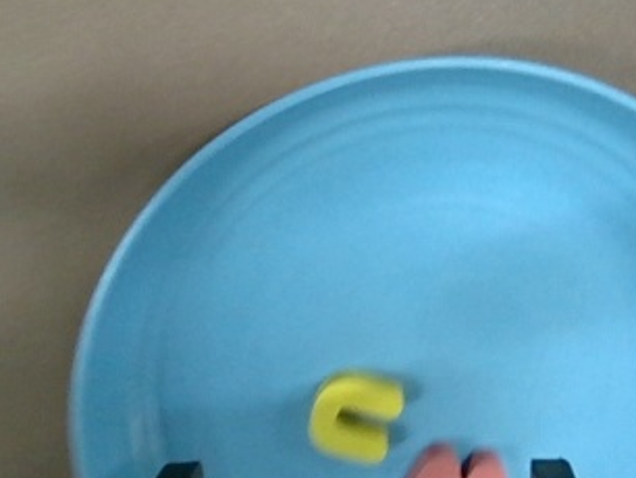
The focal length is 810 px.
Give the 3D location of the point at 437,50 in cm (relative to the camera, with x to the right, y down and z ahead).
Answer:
(3.2, -5.1, 21.3)

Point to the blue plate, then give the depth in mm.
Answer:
(626, 237), 217 mm

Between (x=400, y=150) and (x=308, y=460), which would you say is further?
(x=308, y=460)

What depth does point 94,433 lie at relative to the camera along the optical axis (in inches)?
8.66

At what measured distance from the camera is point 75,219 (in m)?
0.229

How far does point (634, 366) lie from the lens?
22.7cm

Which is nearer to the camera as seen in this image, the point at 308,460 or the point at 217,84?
the point at 217,84

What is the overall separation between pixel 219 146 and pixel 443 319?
8.0 centimetres

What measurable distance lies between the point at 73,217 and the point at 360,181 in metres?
0.079

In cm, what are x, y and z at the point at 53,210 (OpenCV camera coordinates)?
(-7.1, -0.8, 22.8)

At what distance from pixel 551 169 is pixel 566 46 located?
0.111 feet

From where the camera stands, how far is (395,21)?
211 mm

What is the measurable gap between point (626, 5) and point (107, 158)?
0.147 m

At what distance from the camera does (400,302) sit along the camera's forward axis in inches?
8.91

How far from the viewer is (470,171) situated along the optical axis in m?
0.214

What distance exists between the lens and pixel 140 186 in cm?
22.6

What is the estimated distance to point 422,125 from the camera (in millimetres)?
208
